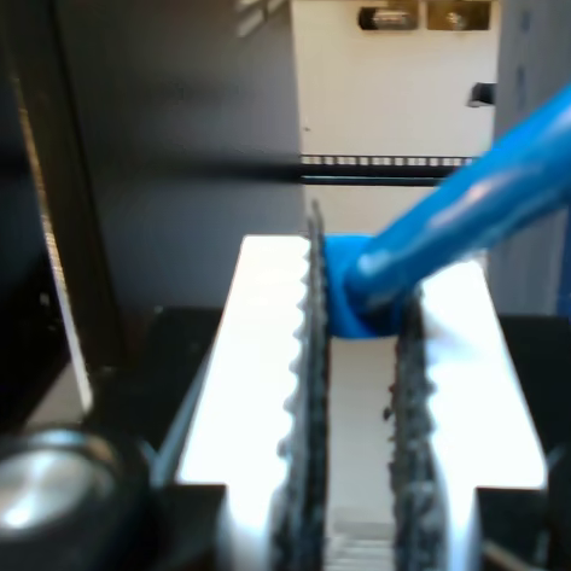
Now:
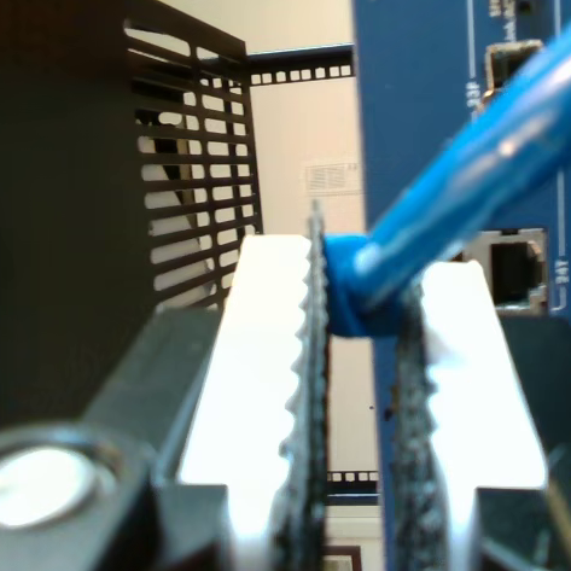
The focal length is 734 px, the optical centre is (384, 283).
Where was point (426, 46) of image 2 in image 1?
out of view
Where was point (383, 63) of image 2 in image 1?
out of view
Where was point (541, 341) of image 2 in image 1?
on the gripper
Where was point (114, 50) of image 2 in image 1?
out of view
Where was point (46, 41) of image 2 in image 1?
out of view
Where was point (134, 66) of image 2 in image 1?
out of view
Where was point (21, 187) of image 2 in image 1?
out of view
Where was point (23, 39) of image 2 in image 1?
out of view
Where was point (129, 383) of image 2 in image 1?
on the gripper
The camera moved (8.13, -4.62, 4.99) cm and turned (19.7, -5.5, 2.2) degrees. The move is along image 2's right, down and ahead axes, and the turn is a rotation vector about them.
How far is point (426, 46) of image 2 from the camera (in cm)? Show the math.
In image 1: out of view, so can't triangulate
Depth ≈ 13.6 cm
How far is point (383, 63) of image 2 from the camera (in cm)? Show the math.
In image 1: out of view, so can't triangulate
Depth ≈ 13.8 cm
